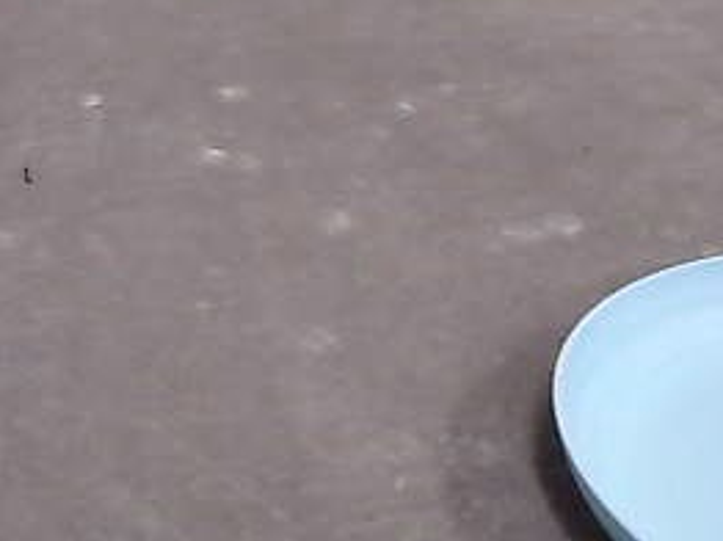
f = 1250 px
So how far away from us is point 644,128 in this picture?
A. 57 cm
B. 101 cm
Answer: A
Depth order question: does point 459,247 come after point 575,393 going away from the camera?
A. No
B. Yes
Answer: B
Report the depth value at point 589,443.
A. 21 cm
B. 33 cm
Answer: B
